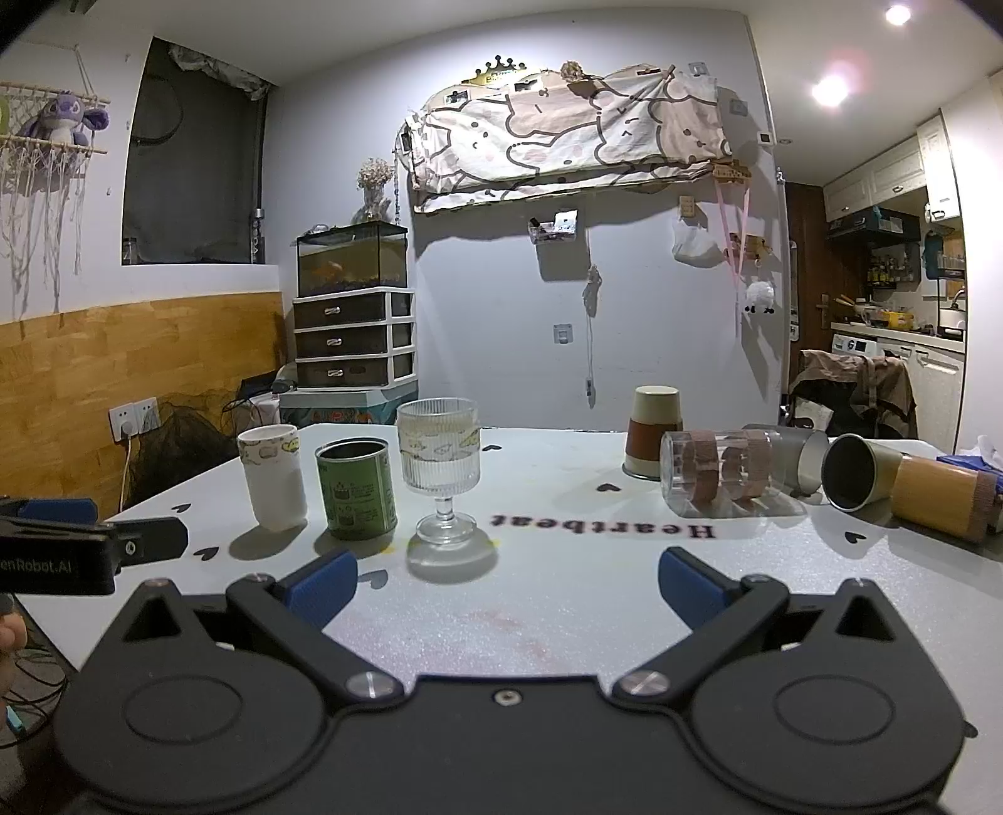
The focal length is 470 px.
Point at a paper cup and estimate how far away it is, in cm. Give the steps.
Location: (652, 433)
Edge pixels: (646, 479), (662, 385)
Apparent size = √((662 - 646)² + (479 - 385)²) = 95 px
True size ≈ 11.5 cm
Distance = focal length × true size / apparent size = 470 × 11.5 / 95 = 56.9 cm
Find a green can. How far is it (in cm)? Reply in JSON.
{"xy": [356, 489], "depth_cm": 41.1}
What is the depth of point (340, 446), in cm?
46.2
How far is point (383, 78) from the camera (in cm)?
122.1
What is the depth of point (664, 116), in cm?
104.5
